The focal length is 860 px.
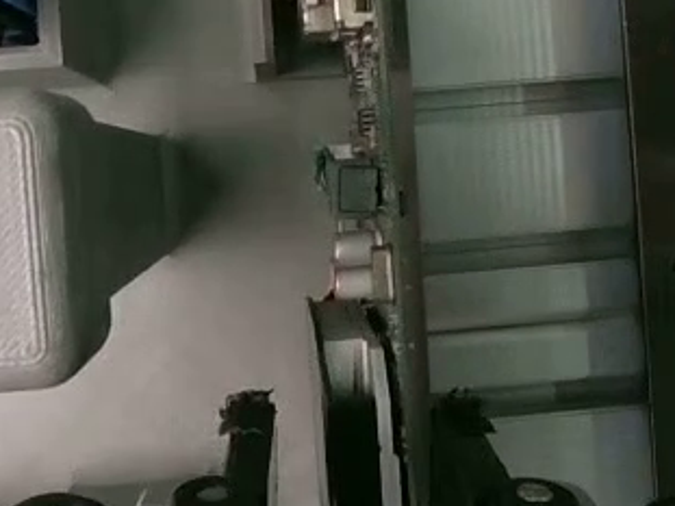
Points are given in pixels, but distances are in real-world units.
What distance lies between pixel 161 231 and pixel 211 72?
0.05 meters

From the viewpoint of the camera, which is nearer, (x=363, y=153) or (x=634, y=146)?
(x=363, y=153)

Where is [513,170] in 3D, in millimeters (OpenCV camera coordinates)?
(46, -22, 225)

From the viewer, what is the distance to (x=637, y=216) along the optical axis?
215mm

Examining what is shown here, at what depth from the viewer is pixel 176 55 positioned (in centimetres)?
21.3

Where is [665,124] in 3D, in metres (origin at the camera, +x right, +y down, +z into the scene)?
(0.080, -0.032, 0.210)

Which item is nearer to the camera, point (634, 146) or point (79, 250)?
point (79, 250)

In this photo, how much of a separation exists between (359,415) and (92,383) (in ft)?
0.32

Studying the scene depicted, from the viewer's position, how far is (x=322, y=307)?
161 mm

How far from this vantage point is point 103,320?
8.9cm

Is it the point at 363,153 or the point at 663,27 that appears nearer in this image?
the point at 363,153

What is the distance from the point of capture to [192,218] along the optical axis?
21.7 centimetres

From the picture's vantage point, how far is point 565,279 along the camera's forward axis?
9.00 inches

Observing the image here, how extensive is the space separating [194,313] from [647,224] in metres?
0.12

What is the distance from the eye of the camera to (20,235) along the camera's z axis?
7.7 centimetres

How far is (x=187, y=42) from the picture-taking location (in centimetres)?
21.3

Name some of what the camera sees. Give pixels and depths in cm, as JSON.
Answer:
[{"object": "gpu", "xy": [370, 187], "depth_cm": 14.7}]

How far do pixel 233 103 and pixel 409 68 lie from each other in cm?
4.6
